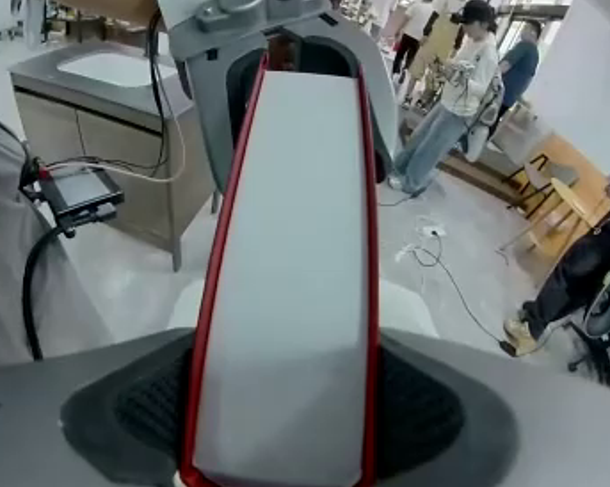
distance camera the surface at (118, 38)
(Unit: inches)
The camera is 101 in from the surface at (118, 38).
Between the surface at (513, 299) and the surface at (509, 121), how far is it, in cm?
About 268 cm.
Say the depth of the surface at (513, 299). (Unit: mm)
Maybe 1675 mm.
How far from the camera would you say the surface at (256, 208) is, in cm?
It's about 10 cm away.
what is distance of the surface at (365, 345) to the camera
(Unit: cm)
The camera is 9 cm from the surface at (365, 345).
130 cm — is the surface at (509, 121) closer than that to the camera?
no
